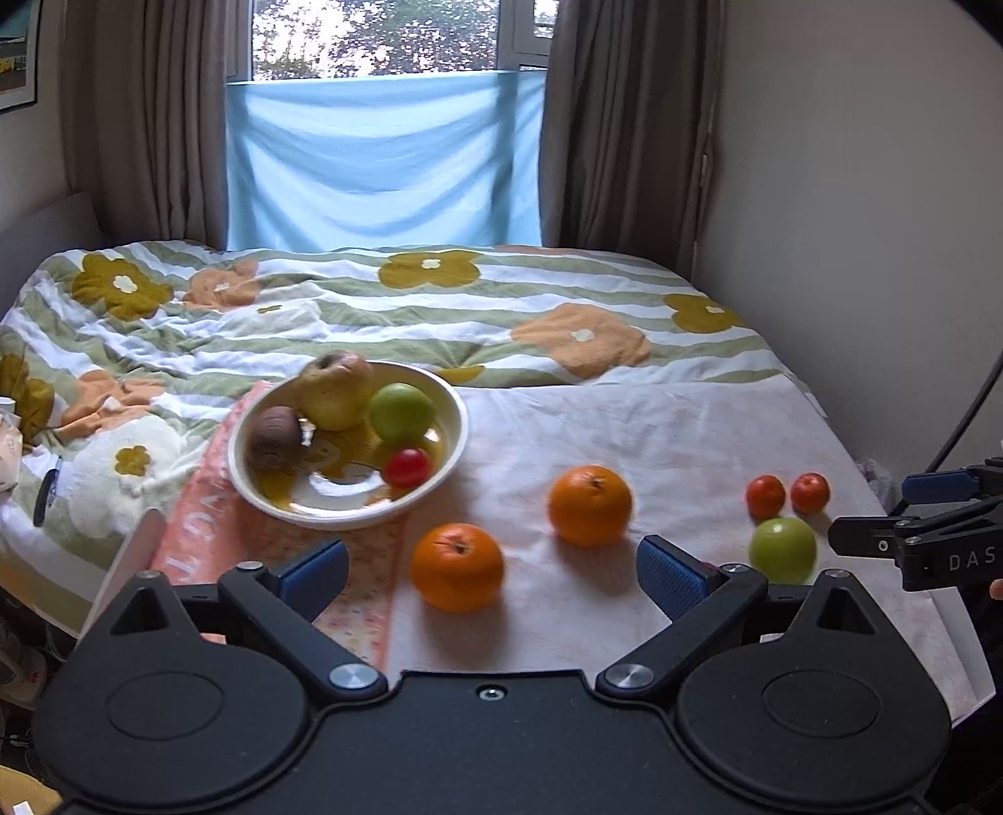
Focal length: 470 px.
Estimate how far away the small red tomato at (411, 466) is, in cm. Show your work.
True span ≈ 3.7 cm
Edge pixels: (387, 483), (428, 455)
Span in the image = √((428 − 387)² + (483 − 455)²) = 50 px
Depth = focal length × true span / span in the image = 470 × 3.7 / 50 = 34.8 cm
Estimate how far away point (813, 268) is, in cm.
89.8
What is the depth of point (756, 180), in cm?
102.8
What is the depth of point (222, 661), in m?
0.058
